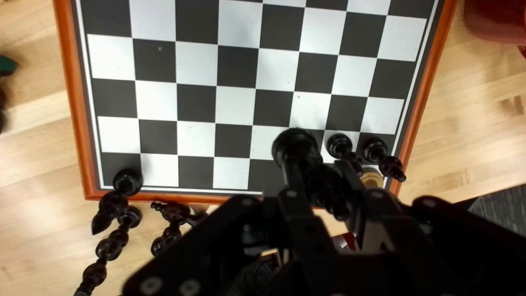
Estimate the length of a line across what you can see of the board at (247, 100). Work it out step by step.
Actual size ≈ 34.6 cm
Edge pixels: (82, 100), (417, 100)
Size in the image = 417 - 82 = 335 px
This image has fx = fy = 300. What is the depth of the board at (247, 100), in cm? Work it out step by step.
Distance from the camera = focal length * actual size / size in the image = 300 * 34.6 / 335 = 31.0 cm
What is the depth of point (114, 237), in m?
0.332
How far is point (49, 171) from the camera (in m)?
0.350
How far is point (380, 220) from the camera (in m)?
0.102
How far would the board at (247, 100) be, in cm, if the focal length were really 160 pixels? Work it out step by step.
Distance from the camera = focal length * actual size / size in the image = 160 * 34.6 / 335 = 16.5 cm
